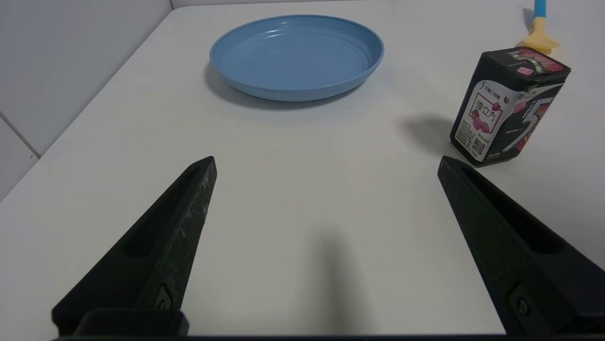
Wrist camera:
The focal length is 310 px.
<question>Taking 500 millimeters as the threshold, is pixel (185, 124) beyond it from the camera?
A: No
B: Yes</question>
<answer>A</answer>
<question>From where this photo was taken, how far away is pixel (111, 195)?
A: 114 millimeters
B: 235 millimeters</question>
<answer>B</answer>
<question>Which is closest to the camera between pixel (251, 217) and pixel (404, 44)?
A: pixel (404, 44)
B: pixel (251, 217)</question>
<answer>B</answer>
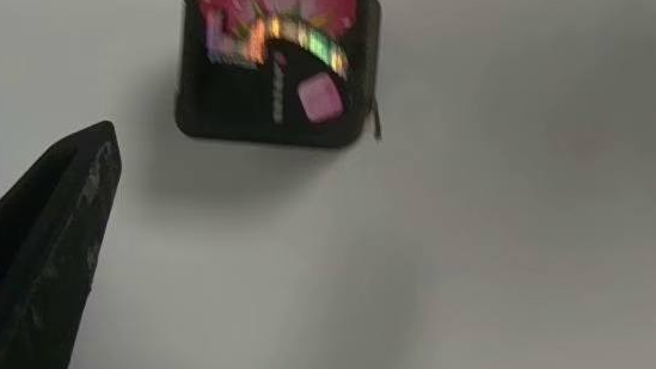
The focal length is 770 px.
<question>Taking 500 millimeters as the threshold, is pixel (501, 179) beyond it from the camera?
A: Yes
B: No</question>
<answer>B</answer>
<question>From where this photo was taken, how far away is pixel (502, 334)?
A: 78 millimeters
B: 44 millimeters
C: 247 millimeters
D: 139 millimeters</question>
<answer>C</answer>
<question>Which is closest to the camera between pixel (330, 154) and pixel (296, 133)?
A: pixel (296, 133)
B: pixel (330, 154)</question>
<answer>A</answer>
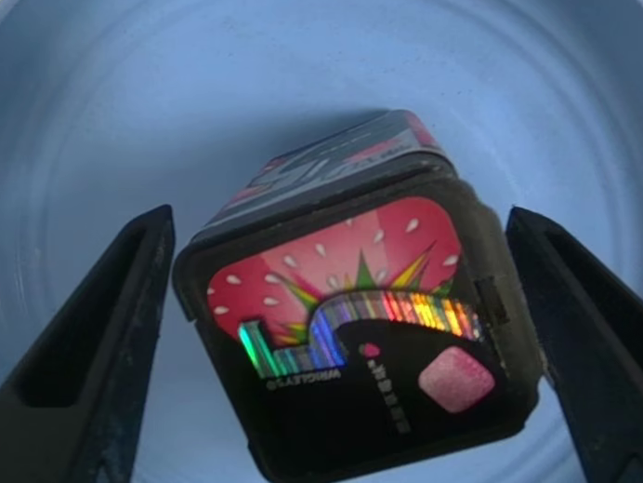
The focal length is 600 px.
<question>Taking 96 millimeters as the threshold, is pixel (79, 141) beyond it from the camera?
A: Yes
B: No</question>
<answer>A</answer>
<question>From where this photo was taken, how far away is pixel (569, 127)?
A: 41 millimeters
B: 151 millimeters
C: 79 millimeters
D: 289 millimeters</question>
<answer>B</answer>
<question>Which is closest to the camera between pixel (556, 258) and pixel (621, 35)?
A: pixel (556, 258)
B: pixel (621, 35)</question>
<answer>A</answer>
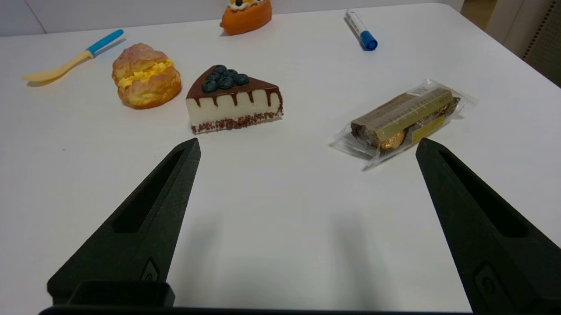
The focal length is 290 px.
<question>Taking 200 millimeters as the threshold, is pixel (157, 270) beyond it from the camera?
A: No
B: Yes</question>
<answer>A</answer>
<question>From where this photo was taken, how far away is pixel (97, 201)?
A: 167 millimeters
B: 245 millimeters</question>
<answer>B</answer>
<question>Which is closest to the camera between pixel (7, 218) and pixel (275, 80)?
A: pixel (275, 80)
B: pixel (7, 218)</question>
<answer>B</answer>
